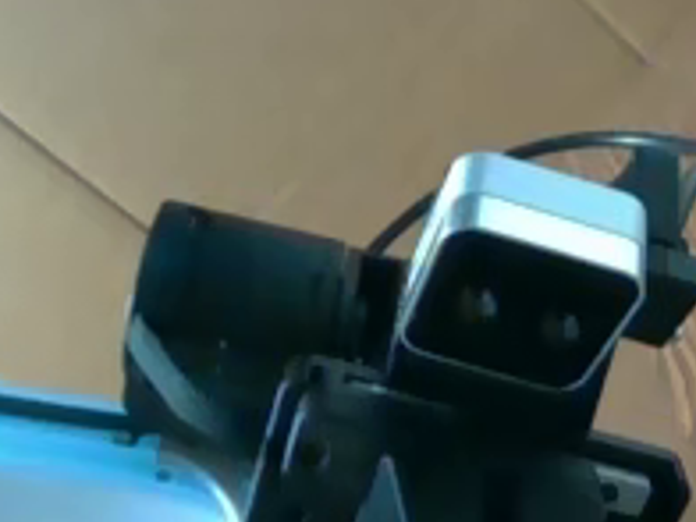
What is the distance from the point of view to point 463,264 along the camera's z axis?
22.8 centimetres

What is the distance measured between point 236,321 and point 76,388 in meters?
0.784

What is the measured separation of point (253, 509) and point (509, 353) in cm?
7.7

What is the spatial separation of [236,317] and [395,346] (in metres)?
0.092

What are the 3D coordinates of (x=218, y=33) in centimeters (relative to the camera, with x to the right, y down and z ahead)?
(-10.4, -18.1, 95.3)

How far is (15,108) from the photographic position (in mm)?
983

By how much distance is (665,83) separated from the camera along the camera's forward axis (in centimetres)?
88.2

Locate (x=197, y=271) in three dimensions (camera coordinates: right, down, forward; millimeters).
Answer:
(-44, 4, 338)

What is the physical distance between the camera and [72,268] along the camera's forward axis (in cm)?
103.5

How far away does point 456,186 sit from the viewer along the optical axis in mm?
233

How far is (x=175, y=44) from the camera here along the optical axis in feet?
3.142

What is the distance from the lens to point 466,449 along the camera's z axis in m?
0.257

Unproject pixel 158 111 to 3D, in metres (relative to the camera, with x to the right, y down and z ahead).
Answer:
(-0.157, -0.122, 0.978)

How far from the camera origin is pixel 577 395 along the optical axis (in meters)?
0.252

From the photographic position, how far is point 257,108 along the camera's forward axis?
974 millimetres

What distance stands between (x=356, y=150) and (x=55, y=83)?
0.255 meters
